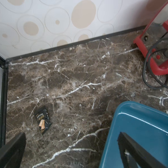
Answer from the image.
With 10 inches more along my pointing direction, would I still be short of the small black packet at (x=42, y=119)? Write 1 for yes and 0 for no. 0
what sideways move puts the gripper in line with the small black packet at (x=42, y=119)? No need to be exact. Left: 4 inches
